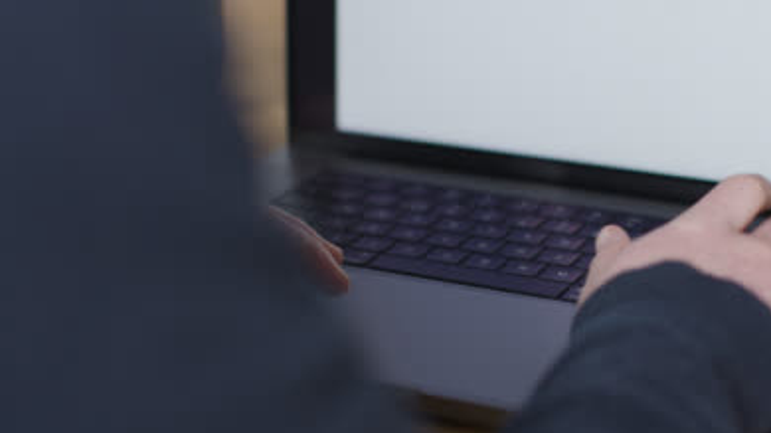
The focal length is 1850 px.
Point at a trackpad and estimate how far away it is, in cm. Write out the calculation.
Location: (455, 337)
Edges: (339, 307), (558, 356)
Apparent size = √((558 − 339)² + (356 − 307)²) = 224 px
Actual size ≈ 10.9 cm
Depth = focal length × actual size / apparent size = 1850 × 10.9 / 224 = 90.0 cm
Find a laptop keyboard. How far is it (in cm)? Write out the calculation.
Location: (457, 234)
Edges: (275, 202), (663, 222)
Apparent size = √((663 − 275)² + (222 − 202)²) = 389 px
Actual size ≈ 21.6 cm
Depth = focal length × actual size / apparent size = 1850 × 21.6 / 389 = 102.7 cm
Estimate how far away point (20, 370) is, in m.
0.569
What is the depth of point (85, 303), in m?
0.568
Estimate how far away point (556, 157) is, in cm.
109.4
